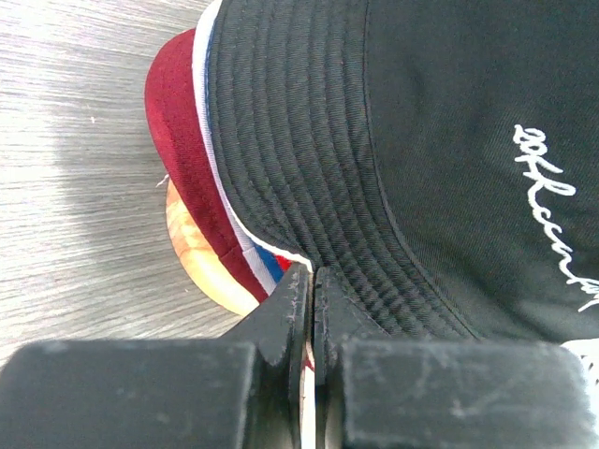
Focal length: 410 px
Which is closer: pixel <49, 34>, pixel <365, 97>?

Going with pixel <365, 97>.

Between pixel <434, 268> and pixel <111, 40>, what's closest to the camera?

Pixel <434, 268>.

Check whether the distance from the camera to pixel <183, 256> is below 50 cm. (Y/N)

Y

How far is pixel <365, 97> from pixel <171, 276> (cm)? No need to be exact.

Best guess: 18 cm.

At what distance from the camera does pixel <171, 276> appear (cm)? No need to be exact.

Pixel <171, 276> sits about 26 cm away.

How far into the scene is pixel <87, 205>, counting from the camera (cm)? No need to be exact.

It's roughly 24 cm from the lens.

